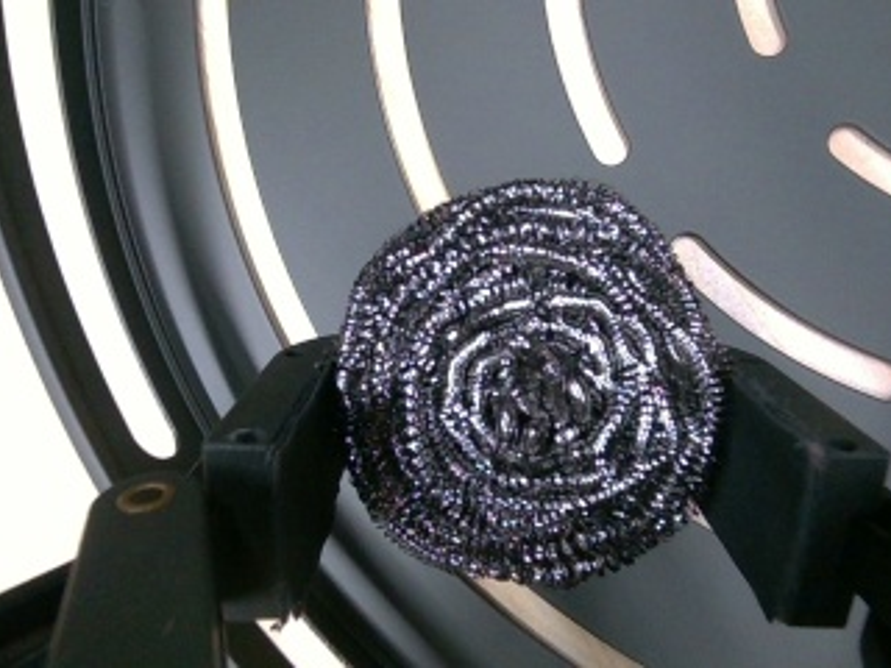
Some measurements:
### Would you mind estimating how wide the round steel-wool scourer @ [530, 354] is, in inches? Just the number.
1.8

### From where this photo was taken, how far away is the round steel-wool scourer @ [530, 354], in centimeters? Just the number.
6.9

